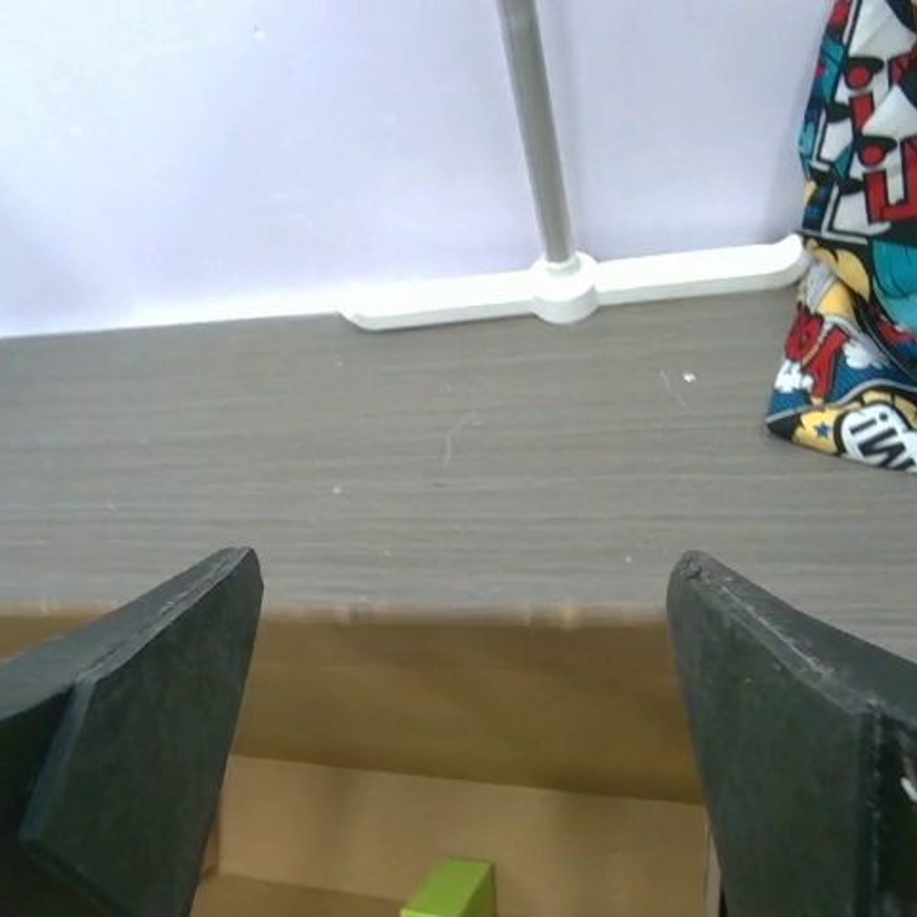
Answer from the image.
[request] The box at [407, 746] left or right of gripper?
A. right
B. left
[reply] B.
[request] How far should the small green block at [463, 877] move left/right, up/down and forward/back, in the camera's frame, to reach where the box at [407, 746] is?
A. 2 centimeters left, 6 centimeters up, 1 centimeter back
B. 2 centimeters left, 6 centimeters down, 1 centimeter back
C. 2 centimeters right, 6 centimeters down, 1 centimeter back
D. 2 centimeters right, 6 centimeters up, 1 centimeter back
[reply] A.
